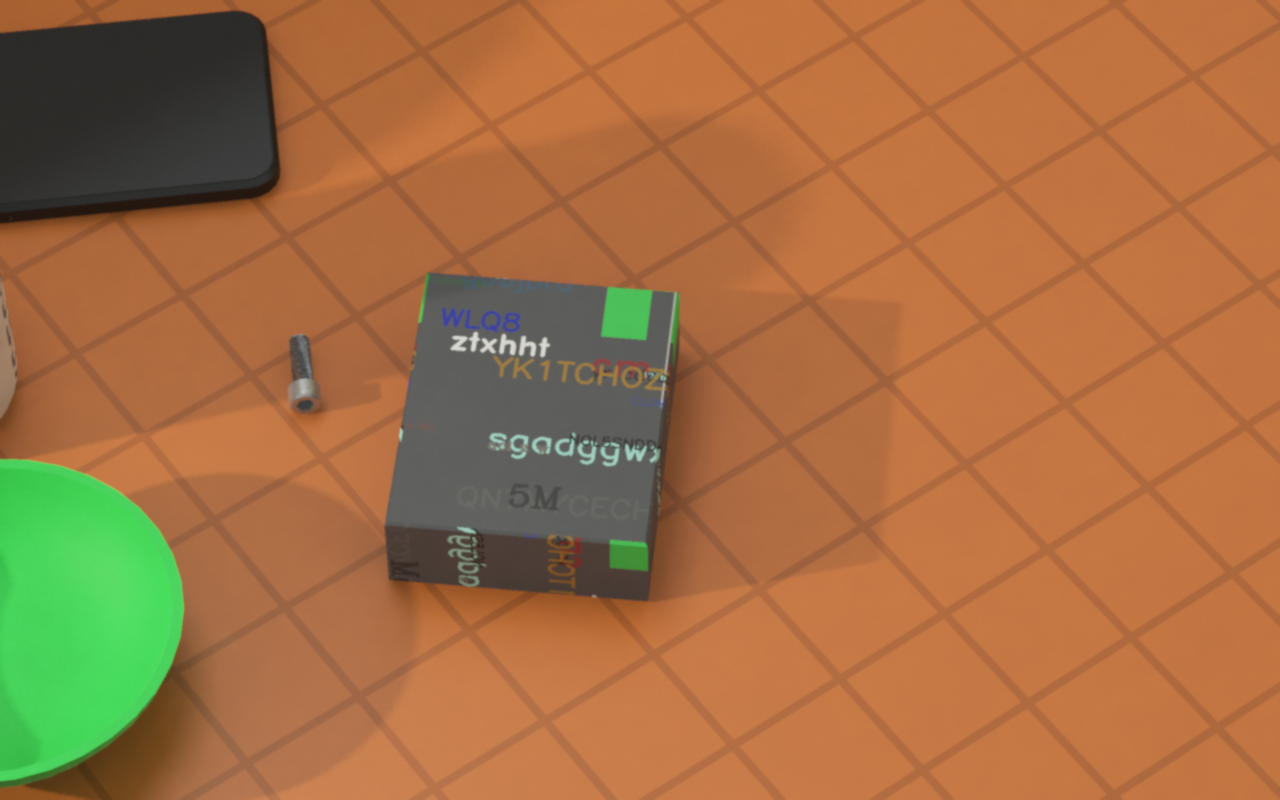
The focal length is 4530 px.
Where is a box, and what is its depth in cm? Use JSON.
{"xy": [534, 437], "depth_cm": 124.1}
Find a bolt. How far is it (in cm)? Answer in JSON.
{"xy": [302, 377], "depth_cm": 127.9}
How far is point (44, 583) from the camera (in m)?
1.24
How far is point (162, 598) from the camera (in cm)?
121.7
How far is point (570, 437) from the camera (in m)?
1.24
